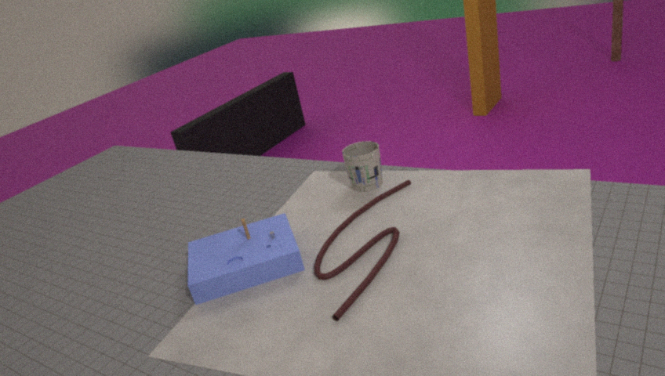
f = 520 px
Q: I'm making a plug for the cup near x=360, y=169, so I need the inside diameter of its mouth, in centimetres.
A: 4.6
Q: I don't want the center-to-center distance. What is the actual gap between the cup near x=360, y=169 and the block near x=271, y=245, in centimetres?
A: 11.1
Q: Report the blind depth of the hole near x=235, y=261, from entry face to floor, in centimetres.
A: 0.3
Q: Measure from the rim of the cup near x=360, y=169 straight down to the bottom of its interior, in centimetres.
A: 5.0
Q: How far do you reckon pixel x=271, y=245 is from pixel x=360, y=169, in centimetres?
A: 17.1
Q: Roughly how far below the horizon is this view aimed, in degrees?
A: 26
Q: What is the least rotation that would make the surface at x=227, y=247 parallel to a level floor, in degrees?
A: 0
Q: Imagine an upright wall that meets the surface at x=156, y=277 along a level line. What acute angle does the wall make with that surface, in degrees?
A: 90
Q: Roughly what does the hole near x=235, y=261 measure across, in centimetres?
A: 1.7
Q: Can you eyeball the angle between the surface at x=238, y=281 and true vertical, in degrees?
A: 0
